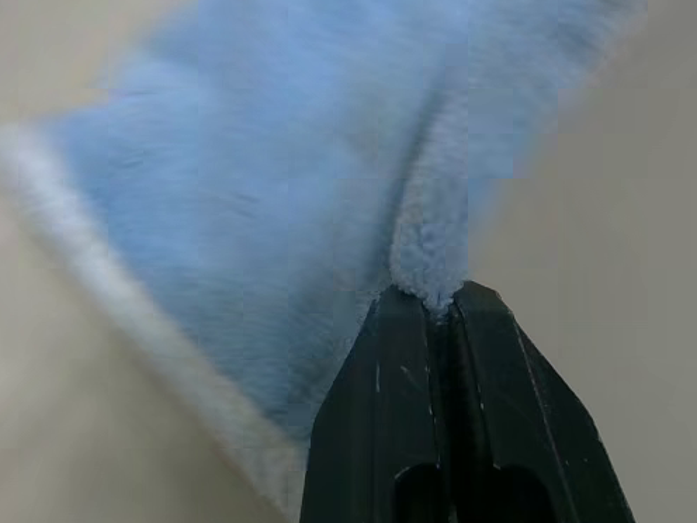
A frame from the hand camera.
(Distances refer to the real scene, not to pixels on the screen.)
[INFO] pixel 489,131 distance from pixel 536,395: 5 cm.
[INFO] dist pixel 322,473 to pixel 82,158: 11 cm.
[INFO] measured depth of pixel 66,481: 12 cm.
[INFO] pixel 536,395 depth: 6 cm.
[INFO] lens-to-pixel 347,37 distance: 13 cm.
